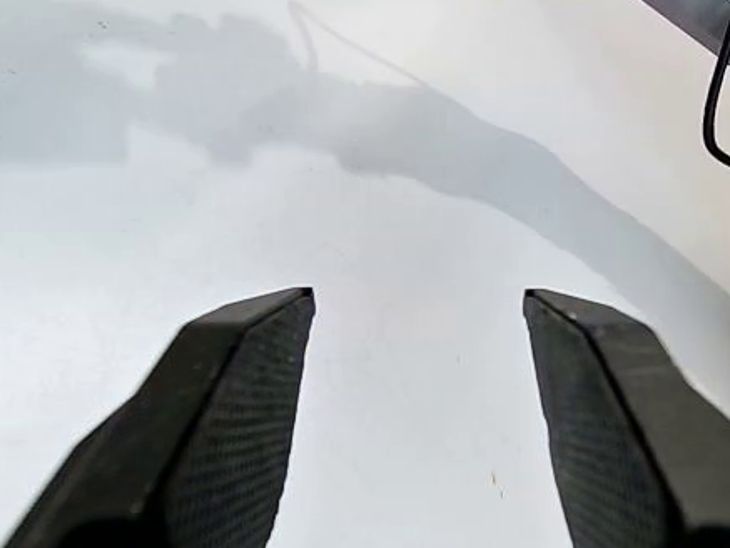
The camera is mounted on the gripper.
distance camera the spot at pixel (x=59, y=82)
7.7 inches
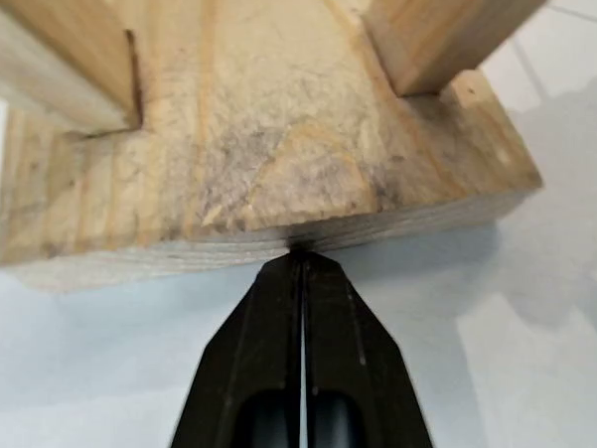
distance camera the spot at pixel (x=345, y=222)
3.1 inches
